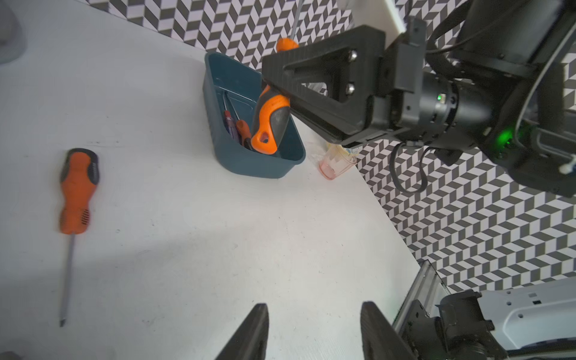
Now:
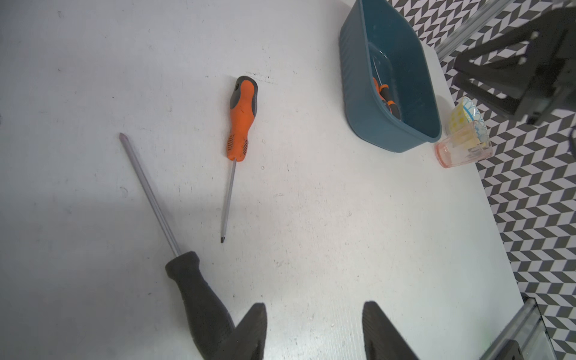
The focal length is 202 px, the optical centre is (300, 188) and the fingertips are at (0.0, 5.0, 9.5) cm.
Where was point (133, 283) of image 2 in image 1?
out of view
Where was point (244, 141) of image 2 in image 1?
[83, 211]
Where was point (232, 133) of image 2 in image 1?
[65, 206]
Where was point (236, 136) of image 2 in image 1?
[69, 209]
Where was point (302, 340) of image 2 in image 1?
out of view
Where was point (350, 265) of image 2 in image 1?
[243, 293]
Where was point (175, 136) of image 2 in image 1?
out of view
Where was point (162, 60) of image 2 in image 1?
out of view
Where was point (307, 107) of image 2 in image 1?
[171, 160]
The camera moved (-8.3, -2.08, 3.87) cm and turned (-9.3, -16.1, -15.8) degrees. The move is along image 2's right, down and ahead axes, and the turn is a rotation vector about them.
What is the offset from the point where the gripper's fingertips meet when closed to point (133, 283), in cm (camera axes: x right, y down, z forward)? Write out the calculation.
In image 1: out of view, so can't triangulate
Depth ≈ 13.9 cm
Right of the camera ≈ -11.6 cm
Down from the camera ≈ 6.1 cm
Offset = (right, down, depth) - fingertips = (-11.6, 6.1, 13.9) - (0.0, 5.0, 9.5) = (-11.6, 1.1, 4.4) cm
Would closing now pinch that exact spot? no
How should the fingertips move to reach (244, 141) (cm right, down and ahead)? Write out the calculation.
In image 1: (83, 211)
Lens distortion: small
With the camera's turn undone = (83, 211) rotated by (9.3, 16.1, 15.8) degrees = (182, 135)
Disparity in x = 182 - 244 = -62 px
Pixels from centre = 182 - 300 = -118 px
Depth = (focal length · move right - pixels from centre · move ahead) / disparity = (202 · (-8.3) - (-118) · 3.87) / (-62) = (-1676.6 - (-456.66)) / (-62) = -1219.94 / (-62) = 19.7 cm
Right of the camera ≈ -5.4 cm
Down from the camera ≈ -4.4 cm
Offset = (right, down, depth) - fingertips = (-5.4, -4.4, 19.7) - (0.0, 5.0, 9.5) = (-5.4, -9.4, 10.2) cm
Would closing now pinch that exact spot? no
